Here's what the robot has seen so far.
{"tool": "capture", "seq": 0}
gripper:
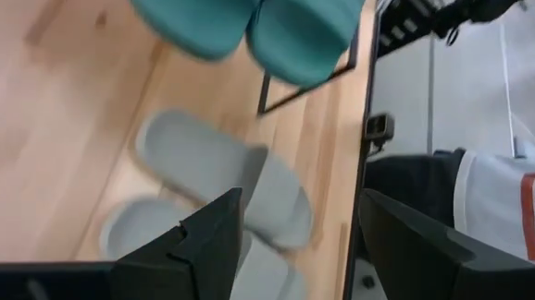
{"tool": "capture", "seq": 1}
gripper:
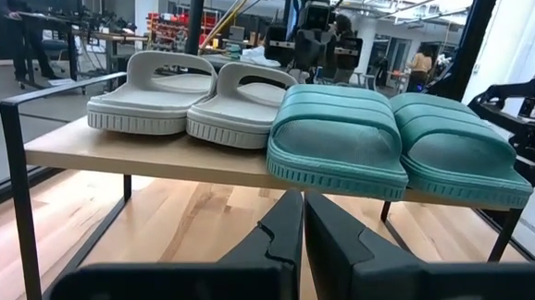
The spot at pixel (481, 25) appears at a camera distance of 0.609 metres.
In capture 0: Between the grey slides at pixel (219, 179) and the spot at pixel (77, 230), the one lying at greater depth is the grey slides at pixel (219, 179).
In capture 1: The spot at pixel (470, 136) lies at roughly 0.248 metres from the camera.
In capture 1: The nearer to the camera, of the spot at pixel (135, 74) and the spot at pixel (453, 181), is the spot at pixel (453, 181).
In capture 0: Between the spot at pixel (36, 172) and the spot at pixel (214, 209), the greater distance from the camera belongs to the spot at pixel (36, 172).
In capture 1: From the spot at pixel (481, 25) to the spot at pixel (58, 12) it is 4.259 metres.
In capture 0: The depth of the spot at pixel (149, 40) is 0.374 metres.
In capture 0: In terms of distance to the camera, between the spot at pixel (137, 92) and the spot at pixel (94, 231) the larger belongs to the spot at pixel (137, 92).
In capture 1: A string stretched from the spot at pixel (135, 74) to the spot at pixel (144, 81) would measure 0.012 metres.
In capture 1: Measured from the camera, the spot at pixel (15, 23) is 3.268 metres away.
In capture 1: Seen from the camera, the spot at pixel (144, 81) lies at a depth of 0.367 metres.
